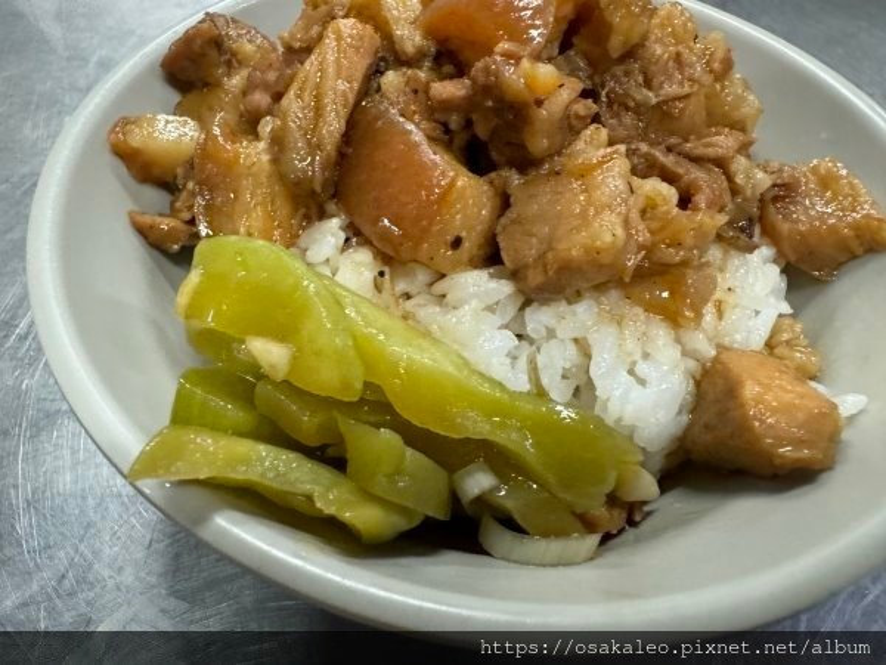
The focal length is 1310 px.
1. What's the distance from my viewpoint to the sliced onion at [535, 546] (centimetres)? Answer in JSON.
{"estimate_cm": 15.2}
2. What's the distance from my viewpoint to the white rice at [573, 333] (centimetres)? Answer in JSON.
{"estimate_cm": 17.1}
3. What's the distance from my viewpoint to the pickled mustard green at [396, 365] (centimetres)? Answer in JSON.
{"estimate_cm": 14.8}
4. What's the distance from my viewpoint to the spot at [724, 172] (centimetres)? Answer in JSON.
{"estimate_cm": 17.9}
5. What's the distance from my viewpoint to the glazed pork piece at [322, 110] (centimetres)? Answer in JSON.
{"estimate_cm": 17.0}
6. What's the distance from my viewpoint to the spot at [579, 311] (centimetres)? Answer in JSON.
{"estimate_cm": 17.2}
